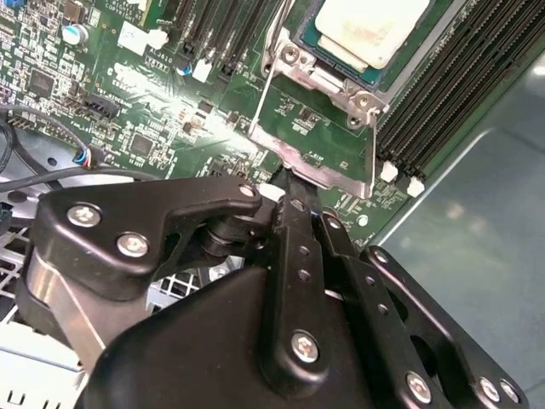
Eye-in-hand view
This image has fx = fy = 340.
viewer distance to point (307,54)	17.0 centimeters
point (273,67) observed depth	16.9 centimeters
more remote of point (474,137) and point (402,31)	point (474,137)
depth reading for the thin metal rod @ (264,95)	17.5 centimeters
point (363,140) camera depth	19.8 centimeters
3D dist the thin metal rod @ (264,95) to point (474,137)	12.3 centimeters
